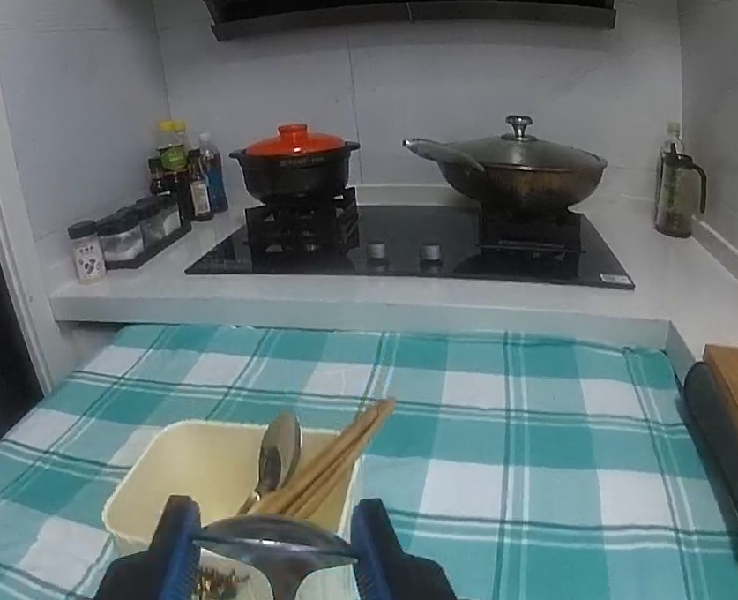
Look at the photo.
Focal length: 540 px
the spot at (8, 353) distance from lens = 0.860 m
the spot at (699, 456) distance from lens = 0.514 m
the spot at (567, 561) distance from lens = 0.403 m
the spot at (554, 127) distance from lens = 1.156 m
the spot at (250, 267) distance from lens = 0.908 m
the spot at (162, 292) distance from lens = 0.840 m
